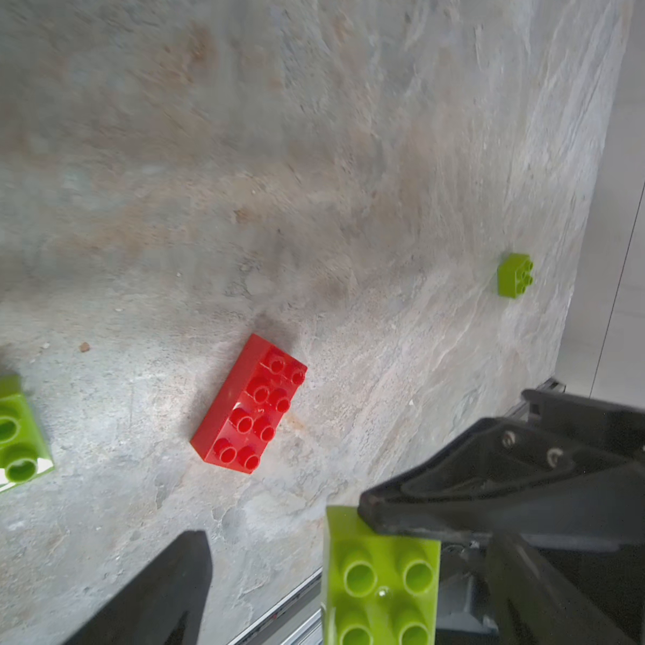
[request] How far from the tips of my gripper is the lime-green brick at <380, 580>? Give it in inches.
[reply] 0.7 inches
